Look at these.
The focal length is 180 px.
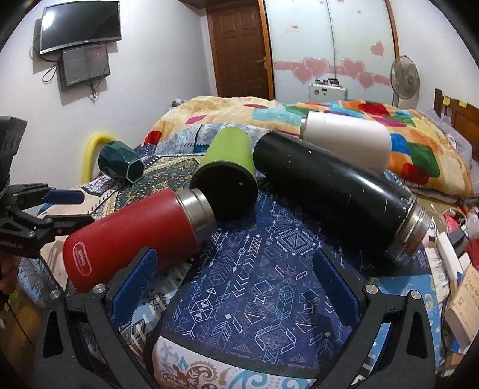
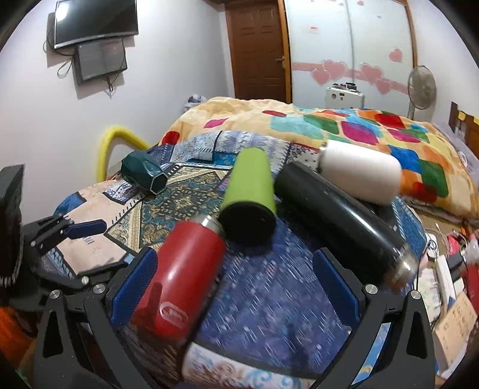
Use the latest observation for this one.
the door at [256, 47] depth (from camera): 194.0cm
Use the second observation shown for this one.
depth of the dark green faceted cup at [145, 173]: 29.8cm
